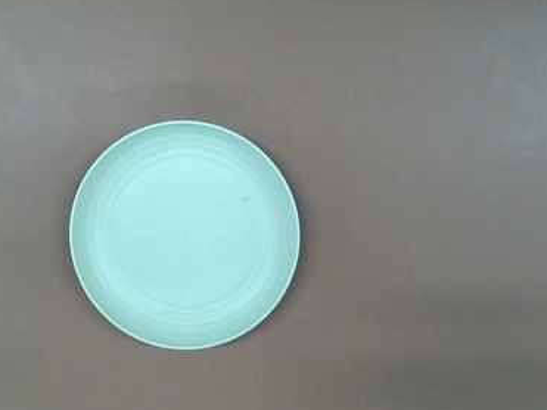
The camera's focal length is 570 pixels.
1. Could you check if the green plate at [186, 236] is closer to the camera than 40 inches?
Yes
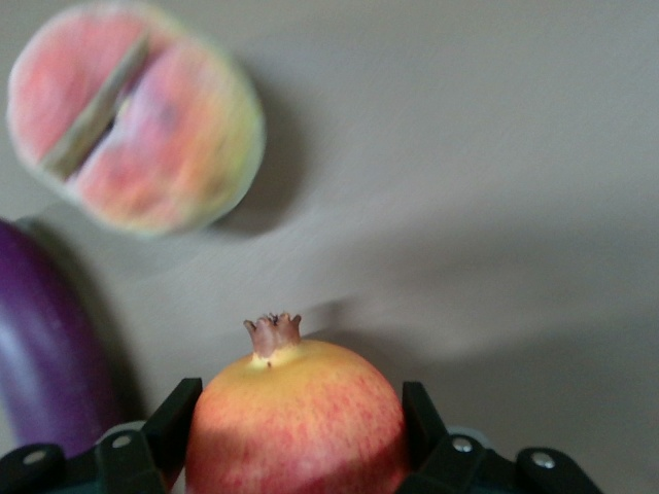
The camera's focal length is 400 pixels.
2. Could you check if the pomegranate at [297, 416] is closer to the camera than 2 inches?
No
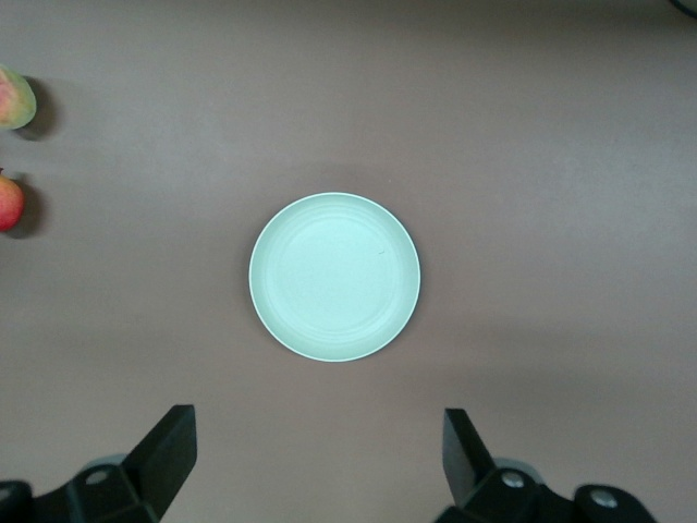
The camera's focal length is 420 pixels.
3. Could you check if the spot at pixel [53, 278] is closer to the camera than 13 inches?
No
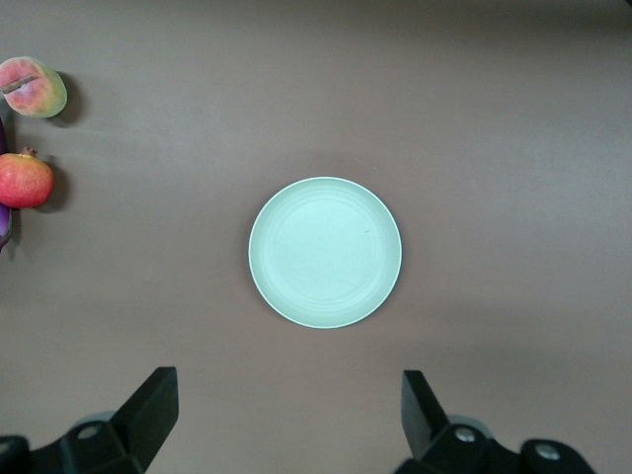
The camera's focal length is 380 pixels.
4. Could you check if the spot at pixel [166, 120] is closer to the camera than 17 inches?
No
